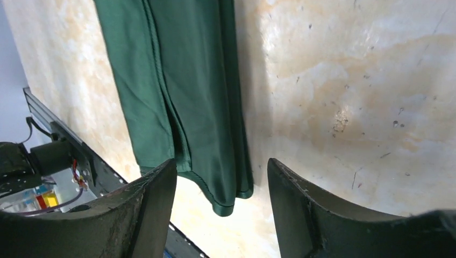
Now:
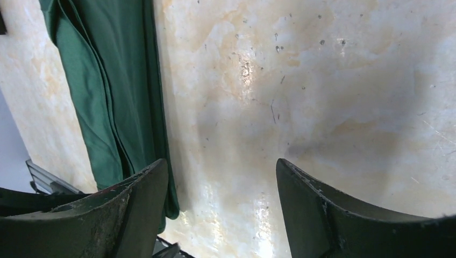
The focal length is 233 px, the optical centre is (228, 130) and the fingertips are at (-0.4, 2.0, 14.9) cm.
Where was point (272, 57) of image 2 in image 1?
[383, 128]
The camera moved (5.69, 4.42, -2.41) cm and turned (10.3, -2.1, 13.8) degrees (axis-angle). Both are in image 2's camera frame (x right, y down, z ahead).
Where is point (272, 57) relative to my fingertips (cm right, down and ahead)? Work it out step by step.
Same point in image 1: (383, 128)
Lens distortion: small
With the camera's turn undone = (383, 128) rotated by (-10.3, 2.1, -13.8) degrees = (396, 131)
Parallax in x = 396 - 272 = 124 px
Pixels from centre = 396 - 228 = 168 px
Depth = (focal length * move right - pixels from centre * move ahead) / parallax = (233 * 5.69 - 168 * (-2.41)) / 124 = (1325.77 - (-404.88)) / 124 = 1730.65 / 124 = 14.0 cm
Right of the camera = (x - centre x) * depth / focal length = (272 - 228) * 14.0 / 233 = 2.6 cm
Down from the camera = (y - centre y) * depth / focal length = (57 - 130) * 14.0 / 233 = -4.4 cm
Offset = (right, down, depth) - fingertips = (2.6, -4.4, 14.0) - (-0.4, 2.0, 14.9) = (3.0, -6.4, -0.9) cm
Between the fingers? no
